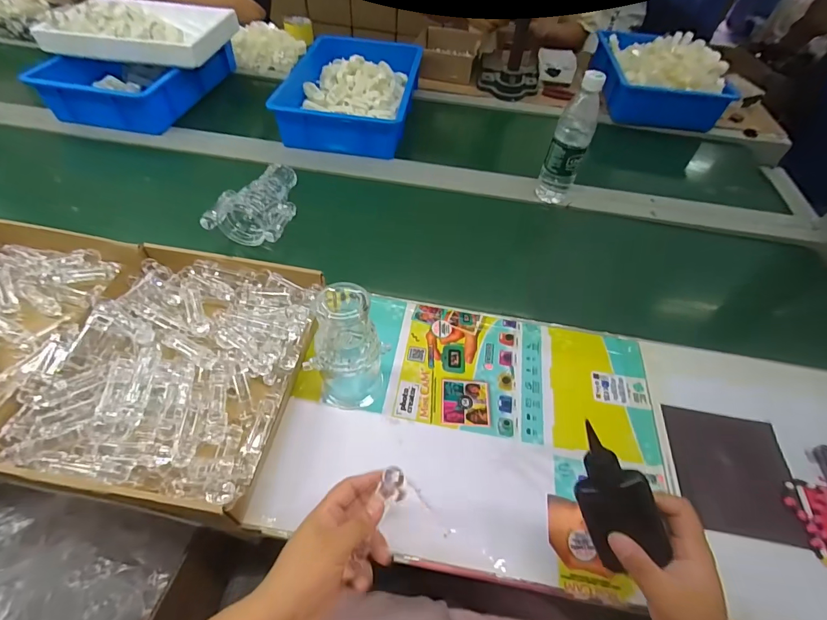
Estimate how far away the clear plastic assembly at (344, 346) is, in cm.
45.8
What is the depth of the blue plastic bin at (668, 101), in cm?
108.5
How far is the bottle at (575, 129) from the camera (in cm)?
70.6
